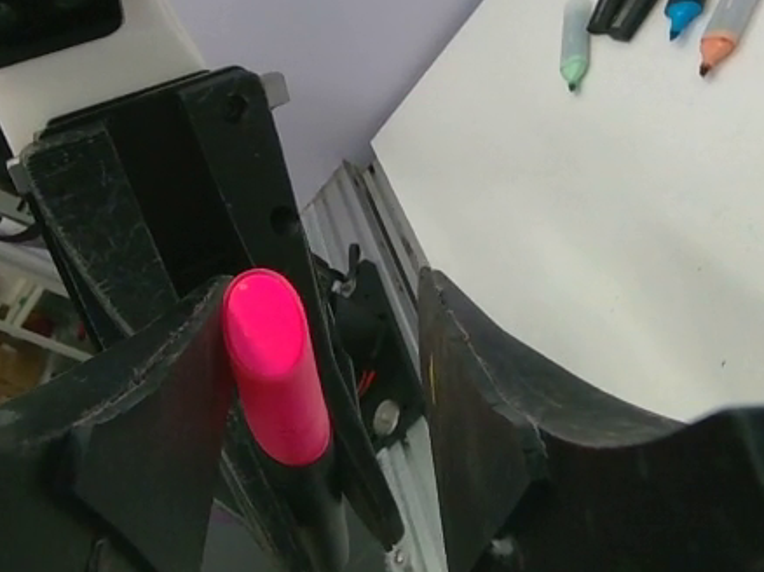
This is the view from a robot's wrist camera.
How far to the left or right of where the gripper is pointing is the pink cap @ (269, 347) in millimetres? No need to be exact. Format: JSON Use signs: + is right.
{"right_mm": -10}

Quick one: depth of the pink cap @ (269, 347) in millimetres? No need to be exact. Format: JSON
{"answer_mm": 128}

